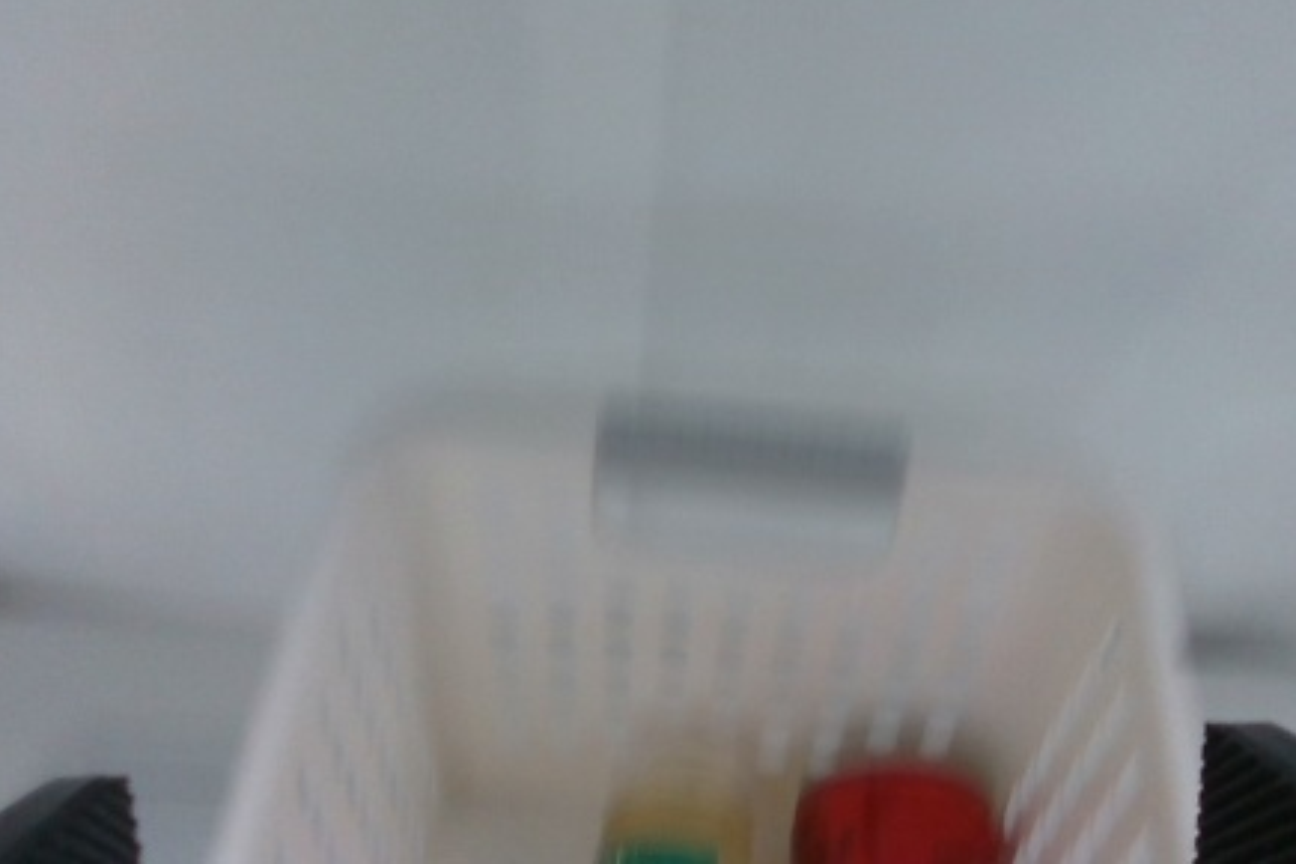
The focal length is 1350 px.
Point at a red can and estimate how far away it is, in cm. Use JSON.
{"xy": [907, 817], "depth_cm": 37.9}
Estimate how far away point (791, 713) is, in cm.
39.7
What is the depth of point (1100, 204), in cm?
29.1
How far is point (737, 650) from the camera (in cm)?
37.3
